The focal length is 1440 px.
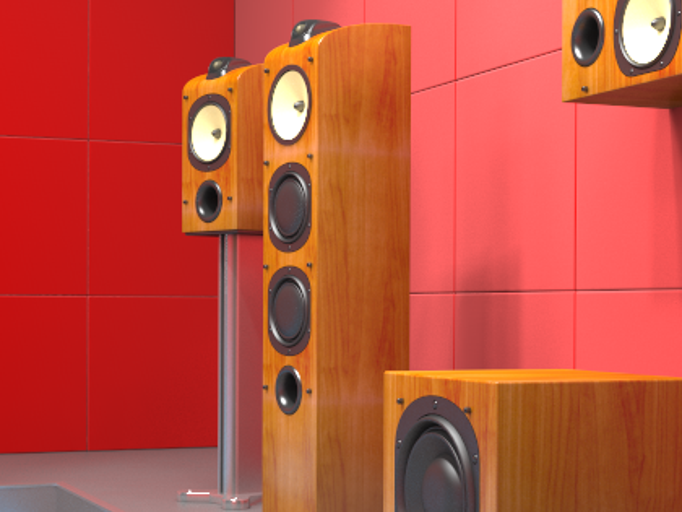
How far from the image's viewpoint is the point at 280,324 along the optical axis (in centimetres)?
293

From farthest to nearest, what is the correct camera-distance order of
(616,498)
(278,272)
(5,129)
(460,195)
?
(5,129)
(460,195)
(278,272)
(616,498)

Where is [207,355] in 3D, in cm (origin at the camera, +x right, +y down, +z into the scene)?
(-44, 33, 474)

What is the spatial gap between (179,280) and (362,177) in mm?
1910

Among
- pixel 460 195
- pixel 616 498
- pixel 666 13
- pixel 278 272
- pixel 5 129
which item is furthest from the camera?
pixel 5 129

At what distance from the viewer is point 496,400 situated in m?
2.05

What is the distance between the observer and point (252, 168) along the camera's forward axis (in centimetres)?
334

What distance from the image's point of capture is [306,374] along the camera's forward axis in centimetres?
286

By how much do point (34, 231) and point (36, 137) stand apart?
299 mm

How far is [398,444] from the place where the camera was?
2.32 metres

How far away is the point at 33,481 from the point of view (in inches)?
148

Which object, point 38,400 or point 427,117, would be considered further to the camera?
point 38,400

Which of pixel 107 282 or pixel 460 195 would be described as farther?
pixel 107 282

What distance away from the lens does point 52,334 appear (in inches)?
178

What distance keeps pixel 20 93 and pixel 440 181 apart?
1.64 metres

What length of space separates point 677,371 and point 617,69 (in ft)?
1.90

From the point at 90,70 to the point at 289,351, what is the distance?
1999mm

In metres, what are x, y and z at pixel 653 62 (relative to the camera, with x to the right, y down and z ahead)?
(0.50, -0.31, 2.37)

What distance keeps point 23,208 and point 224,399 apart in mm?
1424

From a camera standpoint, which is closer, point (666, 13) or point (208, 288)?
point (666, 13)

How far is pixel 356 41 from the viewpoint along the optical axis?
2905 mm

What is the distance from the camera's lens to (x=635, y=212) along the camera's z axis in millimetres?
2794

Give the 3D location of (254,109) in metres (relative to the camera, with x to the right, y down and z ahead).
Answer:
(-0.20, -0.34, 3.35)
